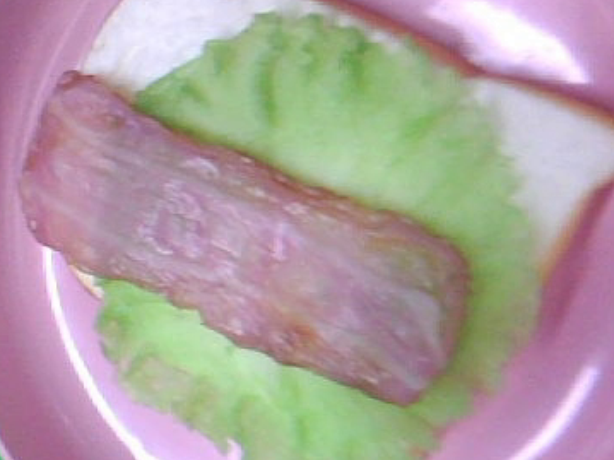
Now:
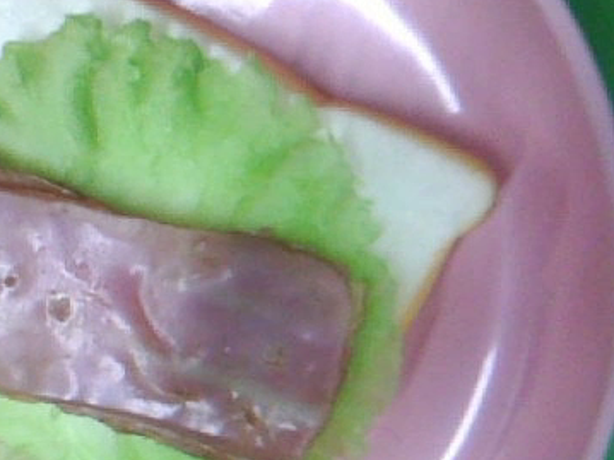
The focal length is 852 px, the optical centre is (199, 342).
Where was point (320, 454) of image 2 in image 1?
[457, 385]
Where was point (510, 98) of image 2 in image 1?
out of view
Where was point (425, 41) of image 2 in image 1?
[568, 21]
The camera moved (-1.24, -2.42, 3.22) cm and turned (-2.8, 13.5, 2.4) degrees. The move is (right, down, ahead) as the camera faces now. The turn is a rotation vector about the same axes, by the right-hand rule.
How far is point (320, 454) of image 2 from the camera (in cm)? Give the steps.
Match in image 1: (457, 385)
Lens distortion: small
With the camera's turn undone = (457, 385) rotated by (2.8, -13.5, -2.4) degrees = (249, 336)
Parallax in y = 336 - 454 = -118 px
Pixels from centre = 336 - 342 = -6 px
Depth = (focal length * move down - pixels from centre * move ahead) / parallax = (852 * (-2.42) - (-6) * 3.22) / (-118) = (-2061.84 - (-19.32)) / (-118) = -2042.52 / (-118) = 17.3 cm
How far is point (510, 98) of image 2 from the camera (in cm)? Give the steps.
Match in image 1: out of view, so can't triangulate
Depth ~ 16.4 cm
